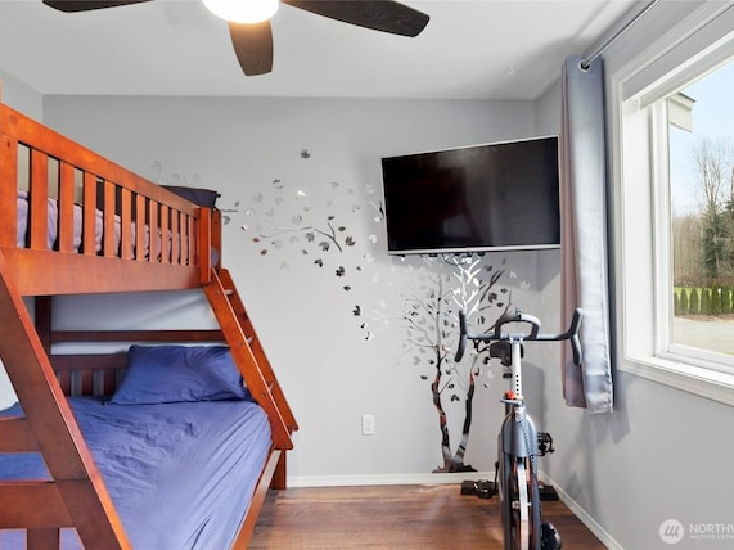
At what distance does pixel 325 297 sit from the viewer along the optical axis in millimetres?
2918

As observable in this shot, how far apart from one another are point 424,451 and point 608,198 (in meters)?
1.88

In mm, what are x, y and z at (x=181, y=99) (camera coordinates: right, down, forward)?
(-1228, -1164, 2928)

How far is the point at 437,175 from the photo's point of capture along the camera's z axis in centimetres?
268

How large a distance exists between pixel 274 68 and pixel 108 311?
186 cm

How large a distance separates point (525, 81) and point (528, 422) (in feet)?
6.67

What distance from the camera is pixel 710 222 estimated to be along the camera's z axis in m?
1.77

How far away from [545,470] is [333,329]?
1.65 metres

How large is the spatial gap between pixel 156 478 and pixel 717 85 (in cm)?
250

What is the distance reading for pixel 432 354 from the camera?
2915mm

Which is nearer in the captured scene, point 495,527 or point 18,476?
point 18,476

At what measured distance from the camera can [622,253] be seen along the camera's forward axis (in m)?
2.05

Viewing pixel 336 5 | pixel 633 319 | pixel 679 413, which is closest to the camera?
pixel 336 5

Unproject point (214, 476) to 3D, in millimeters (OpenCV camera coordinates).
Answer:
(-520, 684, 1500)

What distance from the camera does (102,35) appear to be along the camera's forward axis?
7.24ft

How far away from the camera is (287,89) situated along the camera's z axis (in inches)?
111

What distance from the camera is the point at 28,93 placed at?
2794 millimetres

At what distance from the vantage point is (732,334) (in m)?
1.66

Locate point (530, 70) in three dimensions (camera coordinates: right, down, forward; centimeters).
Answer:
(96, -120, 259)

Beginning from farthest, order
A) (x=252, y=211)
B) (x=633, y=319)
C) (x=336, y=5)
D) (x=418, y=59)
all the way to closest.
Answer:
(x=252, y=211), (x=418, y=59), (x=633, y=319), (x=336, y=5)

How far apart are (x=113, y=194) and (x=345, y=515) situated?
2024 mm

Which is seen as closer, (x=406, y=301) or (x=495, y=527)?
(x=495, y=527)

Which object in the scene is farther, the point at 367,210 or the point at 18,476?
the point at 367,210
